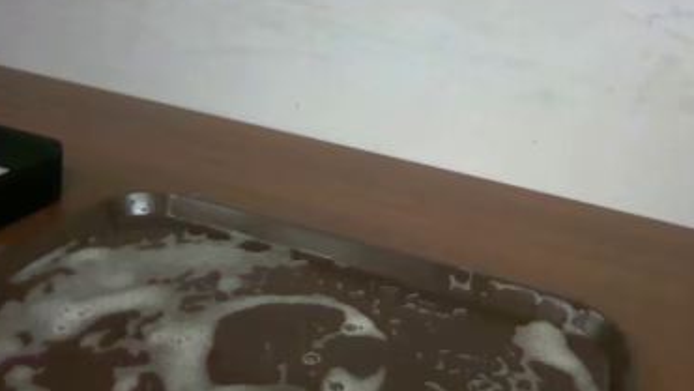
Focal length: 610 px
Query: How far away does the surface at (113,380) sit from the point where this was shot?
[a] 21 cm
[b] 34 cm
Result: b
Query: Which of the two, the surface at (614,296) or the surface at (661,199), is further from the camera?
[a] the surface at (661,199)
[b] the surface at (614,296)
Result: a
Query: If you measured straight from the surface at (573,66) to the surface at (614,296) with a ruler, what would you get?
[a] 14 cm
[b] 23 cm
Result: b
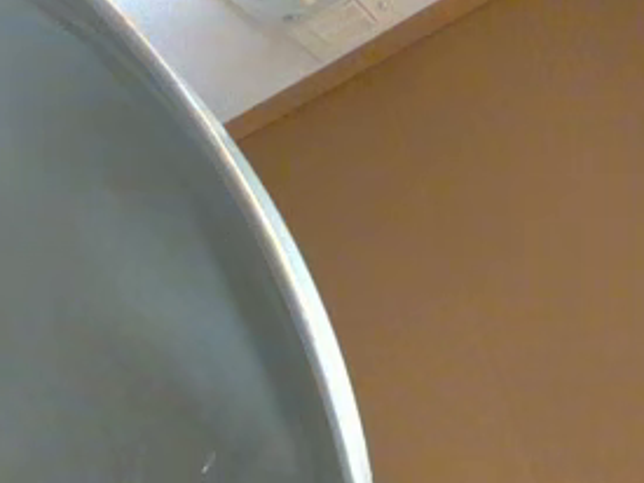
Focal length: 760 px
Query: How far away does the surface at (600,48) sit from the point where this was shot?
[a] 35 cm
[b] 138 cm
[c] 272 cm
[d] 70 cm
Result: d
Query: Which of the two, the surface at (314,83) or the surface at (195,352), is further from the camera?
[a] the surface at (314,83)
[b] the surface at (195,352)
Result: a
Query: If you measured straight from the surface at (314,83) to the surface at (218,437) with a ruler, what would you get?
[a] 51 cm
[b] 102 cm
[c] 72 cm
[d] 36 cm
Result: c
